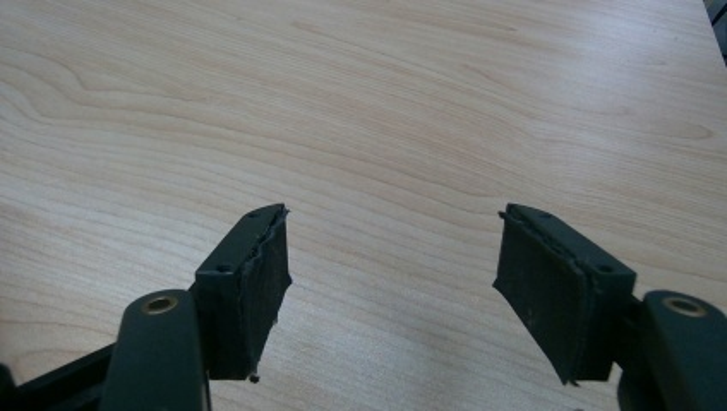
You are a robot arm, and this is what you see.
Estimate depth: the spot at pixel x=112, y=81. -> 0.20 m
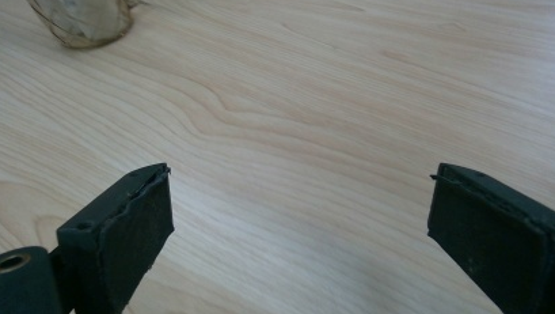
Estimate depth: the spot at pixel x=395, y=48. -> 0.23 m
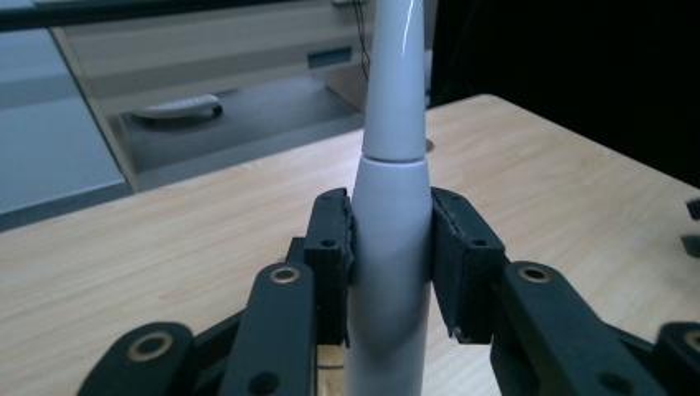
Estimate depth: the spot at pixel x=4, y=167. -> 1.07 m
